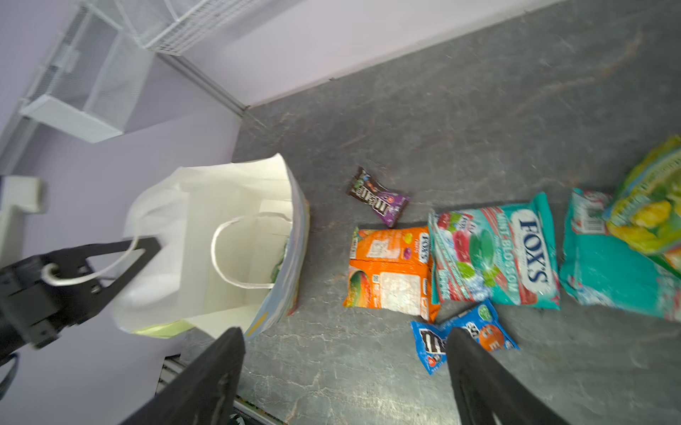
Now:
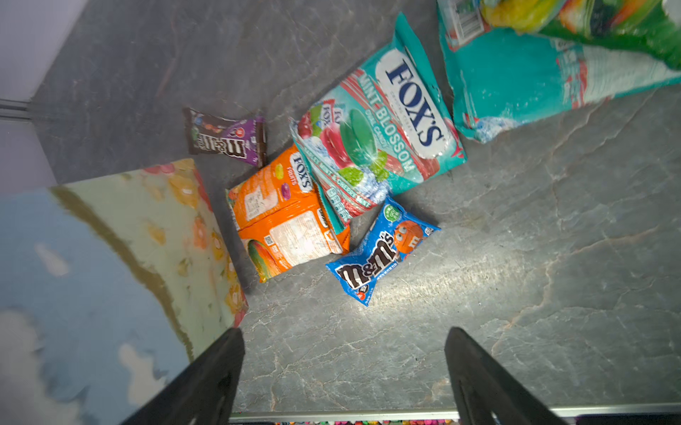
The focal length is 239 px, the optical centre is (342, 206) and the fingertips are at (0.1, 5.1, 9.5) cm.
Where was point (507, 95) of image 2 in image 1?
[610, 281]
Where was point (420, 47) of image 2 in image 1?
[550, 218]
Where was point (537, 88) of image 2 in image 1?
[637, 289]
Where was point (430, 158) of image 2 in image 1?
[532, 291]
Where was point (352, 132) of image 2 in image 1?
[479, 243]
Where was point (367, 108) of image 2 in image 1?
[497, 234]
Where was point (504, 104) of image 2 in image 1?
[606, 285]
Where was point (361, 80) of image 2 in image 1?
[499, 216]
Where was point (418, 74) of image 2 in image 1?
[542, 233]
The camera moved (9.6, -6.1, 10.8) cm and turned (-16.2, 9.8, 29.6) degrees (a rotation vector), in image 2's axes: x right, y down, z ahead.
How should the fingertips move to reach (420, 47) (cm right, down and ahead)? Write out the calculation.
In image 1: (550, 218)
Lens distortion: small
With the camera's turn undone = (550, 218) rotated by (16.2, -9.8, -29.6) degrees = (465, 63)
Disparity in x = 465 − 420 = 45 px
Pixels from centre = 465 − 342 = 123 px
Depth = (focal length × move right − pixels from centre × move ahead) ÷ disparity = (239 × 9.6 − 123 × 10.8) ÷ 45 = (2294.4 − 1328.4) ÷ 45 = 966 ÷ 45 = 21.5 cm
Right of the camera ≈ 7.1 cm
Down from the camera ≈ -13.3 cm
Offset = (right, down, depth) − fingertips = (7.1, -13.3, 21.5) − (0.1, 5.1, 9.5) = (7.0, -18.4, 12.0) cm
Would the fingertips close on that exact spot? no
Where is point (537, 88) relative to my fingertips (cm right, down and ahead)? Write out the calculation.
In image 1: (637, 289)
Lens distortion: small
With the camera's turn undone = (637, 289) rotated by (16.2, -9.8, -29.6) degrees = (544, 91)
Disparity in x = 544 − 537 = 7 px, too small to triangulate
Depth ≈ 17.8 cm
Right of the camera ≈ 14.6 cm
Down from the camera ≈ -8.3 cm
Offset = (right, down, depth) − fingertips = (14.6, -8.3, 17.8) − (0.1, 5.1, 9.5) = (14.5, -13.4, 8.3) cm
Would the fingertips close on that exact spot? no
